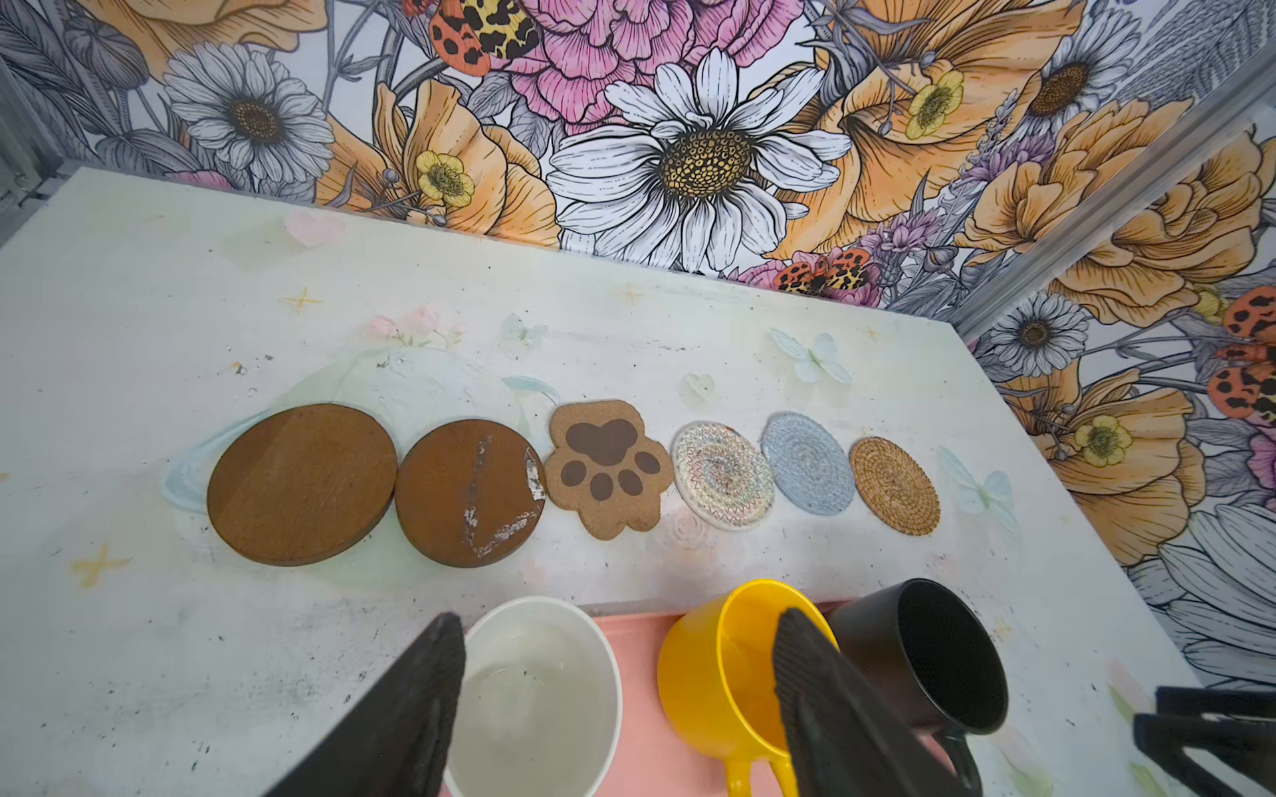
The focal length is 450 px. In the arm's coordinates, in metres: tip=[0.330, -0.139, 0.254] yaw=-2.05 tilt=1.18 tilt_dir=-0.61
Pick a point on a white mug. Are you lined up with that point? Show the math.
White mug: at (539, 696)
Going straight down, the gripper lands at: (498, 736)
Offset right in the image ≈ 0.022 m
Offset up in the image ≈ 0.019 m
Image right, in the arm's axes = (cos(yaw), sin(yaw)) = (cos(-2.05), sin(-2.05)) = (-0.461, -0.887)
Image up, in the arm's axes = (-sin(yaw), cos(yaw)) = (0.887, -0.461)
Move = offset right · image right + offset up · image up = 0.022 · (-0.461, -0.887) + 0.019 · (0.887, -0.461) = (0.007, -0.028) m
Target = tip + move = (0.330, -0.139) + (0.007, -0.028) = (0.337, -0.167) m
Length of the move = √(0.007² + (-0.028)²) = 0.029 m
Lined up (within 0.02 m)? 0.029 ≥ 0.02, so no
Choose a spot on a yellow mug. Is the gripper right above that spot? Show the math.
Yellow mug: at (718, 676)
Going straight down, the gripper lands at: (498, 736)
Offset right in the image ≈ 0.098 m
Offset up in the image ≈ 0.018 m
Image right, in the arm's axes = (cos(yaw), sin(yaw)) = (cos(-2.05), sin(-2.05)) = (-0.461, -0.887)
Image up, in the arm's axes = (-sin(yaw), cos(yaw)) = (0.887, -0.461)
Move = offset right · image right + offset up · image up = 0.098 · (-0.461, -0.887) + 0.018 · (0.887, -0.461) = (-0.029, -0.095) m
Target = tip + move = (0.330, -0.139) + (-0.029, -0.095) = (0.301, -0.234) m
Length of the move = √((-0.029)² + (-0.095)²) = 0.099 m
Lined up (within 0.02 m)? 0.099 ≥ 0.02, so no
